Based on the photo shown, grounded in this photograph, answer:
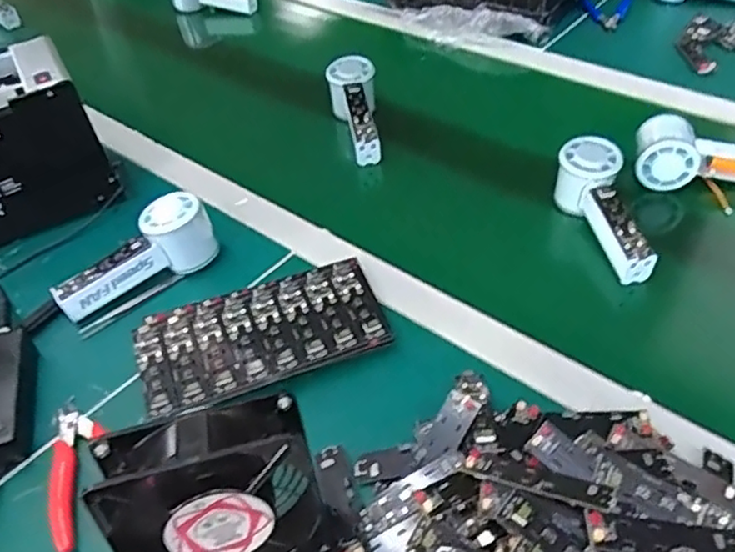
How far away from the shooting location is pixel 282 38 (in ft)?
3.644

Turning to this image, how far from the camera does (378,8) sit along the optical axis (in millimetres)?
1037

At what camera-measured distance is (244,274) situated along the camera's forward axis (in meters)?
0.623

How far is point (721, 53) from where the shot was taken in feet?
2.816

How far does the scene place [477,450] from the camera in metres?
0.435

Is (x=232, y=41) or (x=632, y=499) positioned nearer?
(x=632, y=499)

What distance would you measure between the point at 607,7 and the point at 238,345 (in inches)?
31.06

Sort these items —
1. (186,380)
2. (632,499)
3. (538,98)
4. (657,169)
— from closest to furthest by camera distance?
(632,499), (186,380), (657,169), (538,98)

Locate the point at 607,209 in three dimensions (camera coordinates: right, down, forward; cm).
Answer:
(22.2, -6.1, 60.0)

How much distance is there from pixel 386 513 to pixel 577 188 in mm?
368

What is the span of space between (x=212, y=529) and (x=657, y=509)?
0.263 meters

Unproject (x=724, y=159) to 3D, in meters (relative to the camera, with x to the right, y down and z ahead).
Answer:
(0.366, -0.119, 0.663)

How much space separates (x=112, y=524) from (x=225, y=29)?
96.6cm

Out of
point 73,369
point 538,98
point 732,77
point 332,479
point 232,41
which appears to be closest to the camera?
point 332,479

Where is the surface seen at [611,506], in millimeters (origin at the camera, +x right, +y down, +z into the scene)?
(143, 136, 381)

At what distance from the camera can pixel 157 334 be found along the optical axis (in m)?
0.543

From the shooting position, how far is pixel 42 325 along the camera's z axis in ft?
1.916

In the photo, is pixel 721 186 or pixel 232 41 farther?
pixel 232 41

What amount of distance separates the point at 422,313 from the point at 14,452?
34.5 cm

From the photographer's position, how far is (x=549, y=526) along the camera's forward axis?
36.9 centimetres

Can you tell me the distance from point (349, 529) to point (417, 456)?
2.66 inches

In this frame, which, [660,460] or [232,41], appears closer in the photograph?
[660,460]

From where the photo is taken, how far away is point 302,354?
0.521 meters
